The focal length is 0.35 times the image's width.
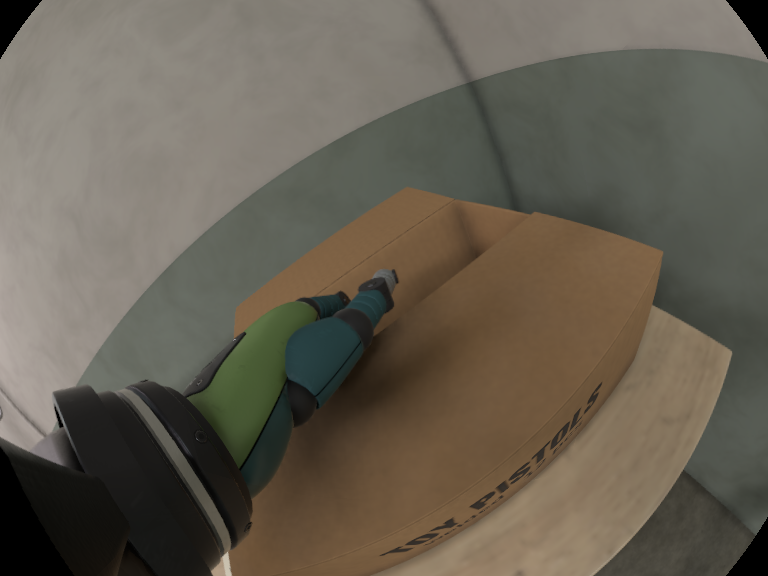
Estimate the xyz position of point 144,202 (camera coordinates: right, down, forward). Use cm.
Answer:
(-44.2, -15.8, 34.0)

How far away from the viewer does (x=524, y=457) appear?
0.090m

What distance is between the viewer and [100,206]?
294 mm

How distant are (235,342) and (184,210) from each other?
450mm

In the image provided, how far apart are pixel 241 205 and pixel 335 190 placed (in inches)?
7.06

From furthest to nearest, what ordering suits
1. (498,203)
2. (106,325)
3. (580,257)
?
(498,203), (106,325), (580,257)

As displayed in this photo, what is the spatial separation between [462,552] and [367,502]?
0.119m

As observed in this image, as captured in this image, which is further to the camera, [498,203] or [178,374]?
[498,203]

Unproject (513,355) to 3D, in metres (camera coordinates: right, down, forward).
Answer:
(0.059, 0.031, 0.111)

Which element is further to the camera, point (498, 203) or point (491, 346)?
point (498, 203)

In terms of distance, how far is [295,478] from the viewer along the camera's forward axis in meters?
0.109

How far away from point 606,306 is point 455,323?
0.270 ft

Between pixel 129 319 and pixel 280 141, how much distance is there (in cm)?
48.7

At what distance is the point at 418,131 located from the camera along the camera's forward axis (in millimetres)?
497

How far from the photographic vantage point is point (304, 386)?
0.089 metres

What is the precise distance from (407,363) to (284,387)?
72 mm

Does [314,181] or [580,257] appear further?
[314,181]

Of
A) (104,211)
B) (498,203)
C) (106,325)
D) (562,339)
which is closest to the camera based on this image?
(562,339)

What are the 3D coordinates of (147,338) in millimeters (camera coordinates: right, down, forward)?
(-516, 110, 421)

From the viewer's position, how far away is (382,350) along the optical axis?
0.155 meters

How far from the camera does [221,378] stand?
0.073 metres

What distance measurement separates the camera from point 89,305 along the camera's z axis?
1.095ft

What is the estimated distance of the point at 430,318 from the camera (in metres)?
0.156
